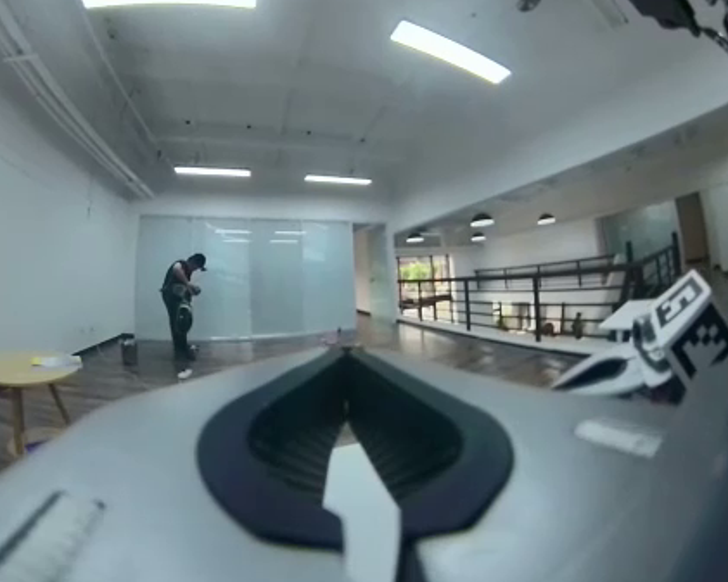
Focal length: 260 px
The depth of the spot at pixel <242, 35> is 1.58 metres.
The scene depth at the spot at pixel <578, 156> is 2.10 metres.
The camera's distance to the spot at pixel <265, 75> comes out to 2.21 metres.
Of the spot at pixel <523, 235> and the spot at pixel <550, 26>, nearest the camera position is the spot at pixel <550, 26>.
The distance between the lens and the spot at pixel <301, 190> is 4.64 metres.
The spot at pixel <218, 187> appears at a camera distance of 4.00 metres.
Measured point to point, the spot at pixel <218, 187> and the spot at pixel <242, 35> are 2.88 metres apart.
